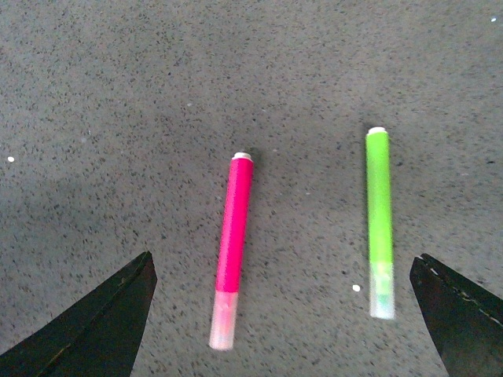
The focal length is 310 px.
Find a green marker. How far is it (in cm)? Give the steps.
Pixel: (376, 140)
Endpoints: (377, 127), (382, 318)
Apparent size = sqrt((382 - 377)^2 + (318 - 127)^2) = 191 px
Physical size ≈ 12.9 cm
Distance = focal length * physical size / apparent size = 310 * 12.9 / 191 = 20.9 cm
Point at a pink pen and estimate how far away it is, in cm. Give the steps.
Pixel: (241, 164)
Endpoints: (220, 350), (242, 152)
Apparent size = sqrt((242 - 220)^2 + (350 - 152)^2) = 199 px
Physical size ≈ 13.1 cm
Distance = focal length * physical size / apparent size = 310 * 13.1 / 199 = 20.4 cm
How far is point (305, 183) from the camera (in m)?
0.227
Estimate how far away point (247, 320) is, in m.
0.207
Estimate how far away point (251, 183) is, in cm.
22.9
